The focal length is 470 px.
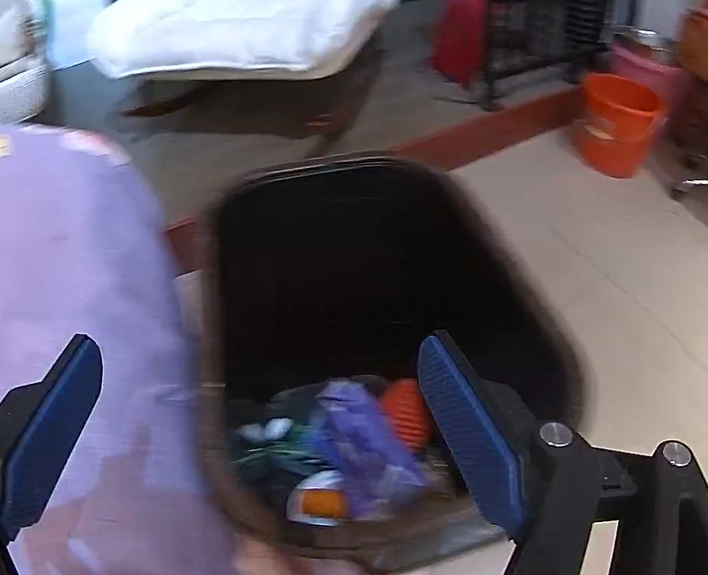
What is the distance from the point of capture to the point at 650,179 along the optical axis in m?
1.35

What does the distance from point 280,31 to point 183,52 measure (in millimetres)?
261

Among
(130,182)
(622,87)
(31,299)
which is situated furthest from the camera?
(622,87)

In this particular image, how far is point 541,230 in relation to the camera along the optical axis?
3.943ft

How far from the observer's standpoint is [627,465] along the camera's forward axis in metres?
0.08

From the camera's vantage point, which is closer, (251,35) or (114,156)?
(114,156)

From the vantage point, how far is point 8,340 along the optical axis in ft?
0.66

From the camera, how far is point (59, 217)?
27.5 centimetres

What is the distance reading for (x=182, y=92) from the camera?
1392 mm

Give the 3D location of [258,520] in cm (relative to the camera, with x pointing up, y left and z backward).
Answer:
(-10.2, 3.6, -18.5)

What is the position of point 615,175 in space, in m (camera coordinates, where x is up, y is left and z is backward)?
(0.323, -0.881, -1.363)

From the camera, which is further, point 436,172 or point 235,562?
point 436,172

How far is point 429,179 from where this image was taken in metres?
0.37

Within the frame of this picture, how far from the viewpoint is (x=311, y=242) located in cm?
41.9

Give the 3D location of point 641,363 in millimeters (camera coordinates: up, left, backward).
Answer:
(-188, -647, -905)

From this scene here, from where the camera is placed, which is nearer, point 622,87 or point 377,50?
point 622,87

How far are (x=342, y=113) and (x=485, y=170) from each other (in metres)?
0.48

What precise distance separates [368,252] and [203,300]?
19.9cm

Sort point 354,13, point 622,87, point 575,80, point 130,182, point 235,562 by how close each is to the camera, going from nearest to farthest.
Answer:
point 235,562
point 130,182
point 354,13
point 622,87
point 575,80

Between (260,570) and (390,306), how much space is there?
0.33m

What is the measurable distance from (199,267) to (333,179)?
14.7cm

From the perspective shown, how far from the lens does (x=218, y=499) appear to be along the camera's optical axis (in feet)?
0.64

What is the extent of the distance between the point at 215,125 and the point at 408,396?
1.14m
